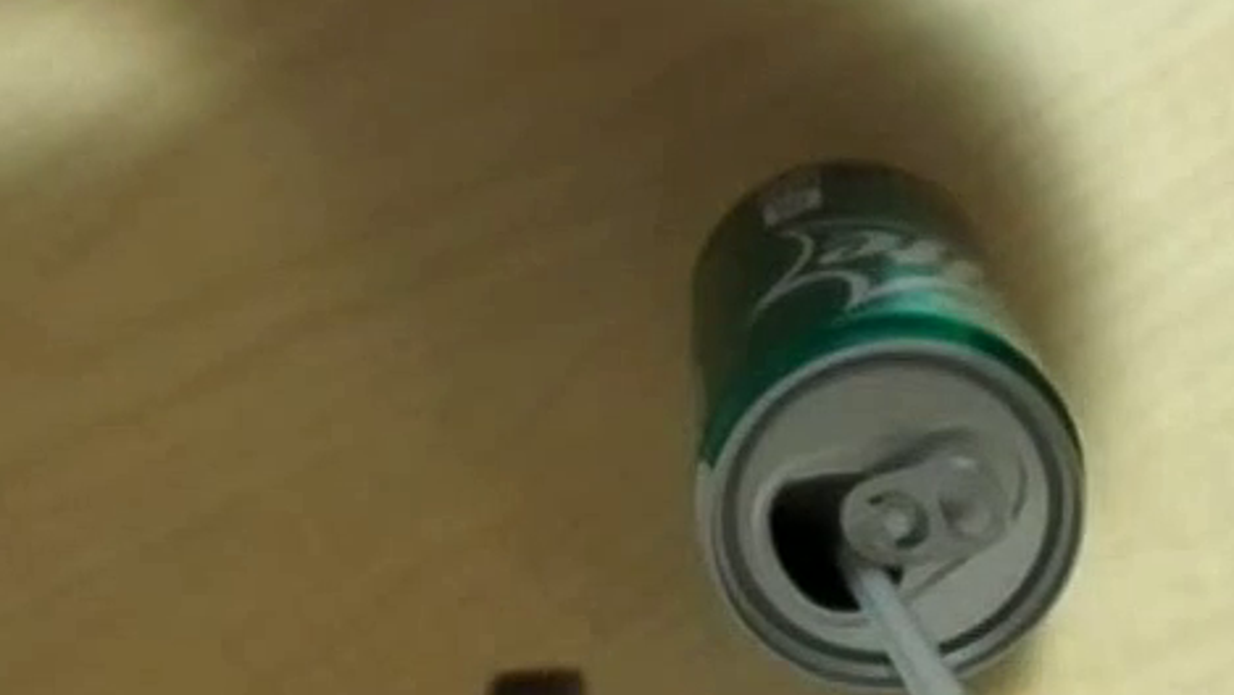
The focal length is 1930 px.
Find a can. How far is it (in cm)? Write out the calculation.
Location: (893, 454)
Endpoints: (700, 432), (1071, 421)
Size in pixels = sqrt((1071 - 700)^2 + (432 - 421)^2) = 371 px
Actual size ≈ 5.2 cm
Depth = focal length * actual size / size in pixels = 1930 * 5.2 / 371 = 27.1 cm
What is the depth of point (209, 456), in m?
0.38
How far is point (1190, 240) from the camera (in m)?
0.36
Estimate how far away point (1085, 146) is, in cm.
35.5
